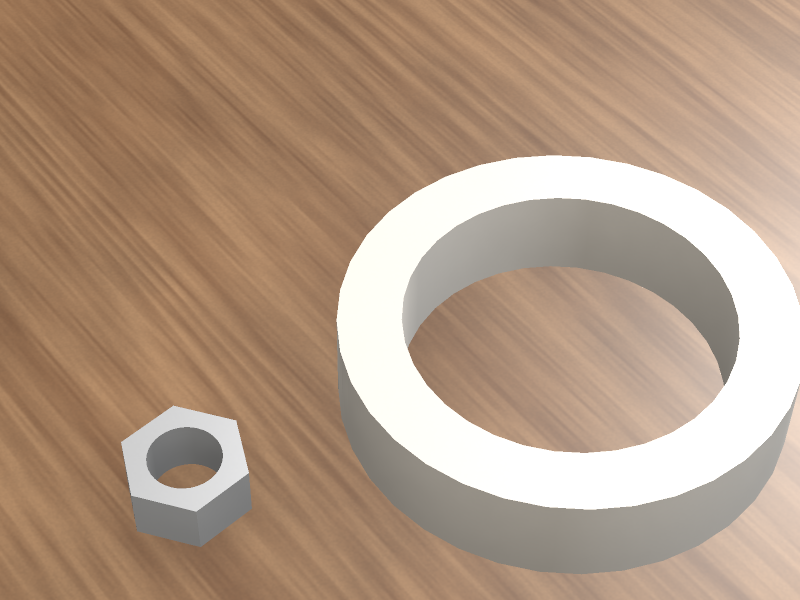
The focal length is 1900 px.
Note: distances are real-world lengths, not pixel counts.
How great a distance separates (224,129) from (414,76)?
55 millimetres

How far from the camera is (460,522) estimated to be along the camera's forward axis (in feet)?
1.334

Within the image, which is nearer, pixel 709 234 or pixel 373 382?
pixel 373 382

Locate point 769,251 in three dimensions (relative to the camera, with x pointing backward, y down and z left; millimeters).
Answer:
(-441, -11, -86)

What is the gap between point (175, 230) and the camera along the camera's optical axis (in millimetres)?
477

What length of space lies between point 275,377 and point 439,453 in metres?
0.060

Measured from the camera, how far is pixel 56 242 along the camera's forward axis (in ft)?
1.555

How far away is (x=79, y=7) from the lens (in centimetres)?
53.5

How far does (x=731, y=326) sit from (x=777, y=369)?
0.068ft

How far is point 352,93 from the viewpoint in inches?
20.15

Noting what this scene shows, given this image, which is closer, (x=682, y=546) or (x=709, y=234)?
(x=682, y=546)

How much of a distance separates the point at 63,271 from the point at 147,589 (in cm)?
9.7

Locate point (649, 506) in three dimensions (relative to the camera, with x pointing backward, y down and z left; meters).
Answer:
(-0.395, 0.043, -0.052)

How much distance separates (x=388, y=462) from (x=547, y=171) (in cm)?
8.9

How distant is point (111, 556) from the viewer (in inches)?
16.22

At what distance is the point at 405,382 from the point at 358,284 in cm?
3.1

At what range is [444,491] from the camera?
40.2 cm

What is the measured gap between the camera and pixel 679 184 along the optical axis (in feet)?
1.495

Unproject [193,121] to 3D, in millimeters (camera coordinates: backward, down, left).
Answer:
(-504, -47, 55)

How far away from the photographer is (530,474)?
0.398m
